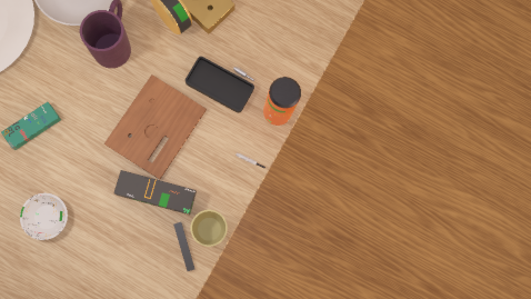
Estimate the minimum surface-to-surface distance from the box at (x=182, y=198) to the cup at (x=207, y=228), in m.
0.012
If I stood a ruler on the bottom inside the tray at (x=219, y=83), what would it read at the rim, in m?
0.010
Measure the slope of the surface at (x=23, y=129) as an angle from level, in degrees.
0
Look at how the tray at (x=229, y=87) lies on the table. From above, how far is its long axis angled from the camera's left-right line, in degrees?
28
